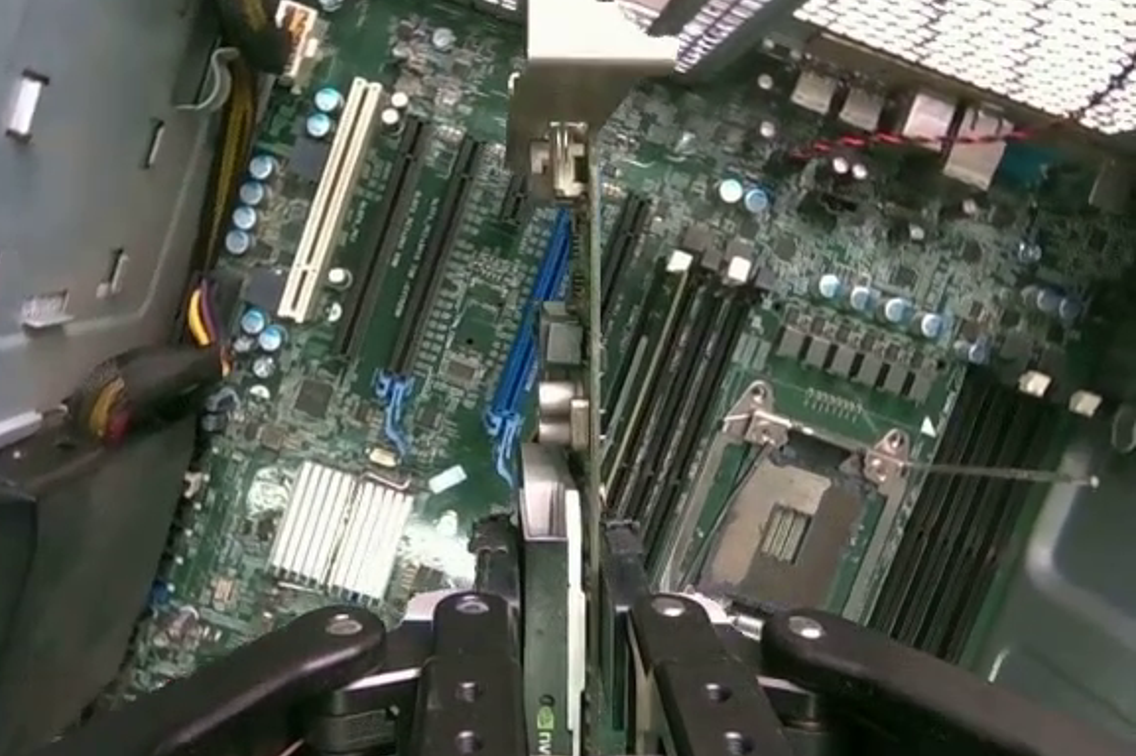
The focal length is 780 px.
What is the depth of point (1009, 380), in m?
0.273
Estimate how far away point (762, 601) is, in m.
0.290
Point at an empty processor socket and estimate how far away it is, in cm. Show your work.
Location: (790, 518)
Endpoints: (758, 597), (809, 471)
Size in pixels = √((809 - 758)² + (597 - 471)²) = 136 px
Actual size ≈ 5.1 cm
Distance from the camera = focal length × actual size / size in pixels = 780 × 5.1 / 136 = 29.2 cm
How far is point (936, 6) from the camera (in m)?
0.202
